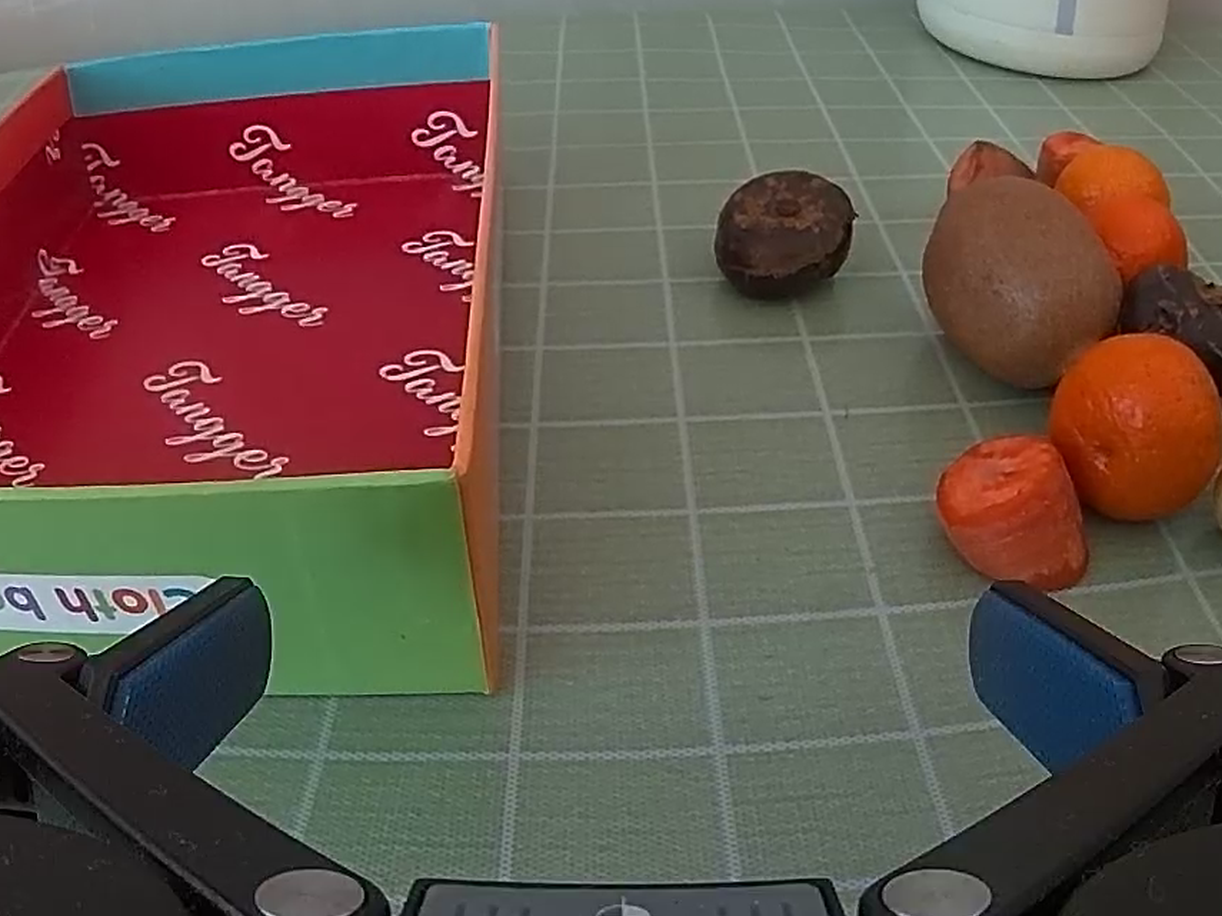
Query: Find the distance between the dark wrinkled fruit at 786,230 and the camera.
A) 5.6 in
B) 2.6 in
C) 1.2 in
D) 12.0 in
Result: D
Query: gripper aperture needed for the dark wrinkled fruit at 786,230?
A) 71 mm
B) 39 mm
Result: B
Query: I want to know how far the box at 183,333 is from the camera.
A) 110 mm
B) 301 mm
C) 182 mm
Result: B
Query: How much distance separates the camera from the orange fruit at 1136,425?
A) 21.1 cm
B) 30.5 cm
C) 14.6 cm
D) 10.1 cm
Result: A
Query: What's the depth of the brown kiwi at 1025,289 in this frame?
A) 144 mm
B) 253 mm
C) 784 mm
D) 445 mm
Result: B
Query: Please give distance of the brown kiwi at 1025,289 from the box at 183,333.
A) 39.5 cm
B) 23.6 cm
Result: B
